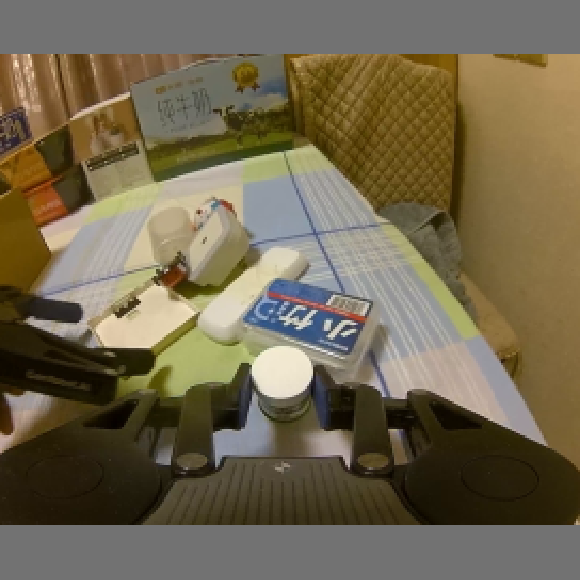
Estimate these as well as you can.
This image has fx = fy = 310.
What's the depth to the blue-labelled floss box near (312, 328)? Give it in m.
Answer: It's about 0.189 m away.
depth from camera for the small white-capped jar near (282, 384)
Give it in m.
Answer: Around 0.127 m.
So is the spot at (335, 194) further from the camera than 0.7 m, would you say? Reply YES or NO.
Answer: NO
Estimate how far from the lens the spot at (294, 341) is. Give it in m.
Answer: The spot at (294, 341) sits about 0.185 m away.
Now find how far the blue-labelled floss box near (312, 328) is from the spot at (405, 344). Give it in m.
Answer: roughly 0.073 m
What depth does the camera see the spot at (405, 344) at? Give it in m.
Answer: Around 0.209 m.
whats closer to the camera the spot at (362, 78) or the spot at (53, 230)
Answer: The spot at (53, 230) is nearer the lens.
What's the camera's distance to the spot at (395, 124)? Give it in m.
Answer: 0.626 m, roughly.
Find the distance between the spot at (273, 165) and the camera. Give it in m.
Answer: It's roughly 0.499 m from the lens.
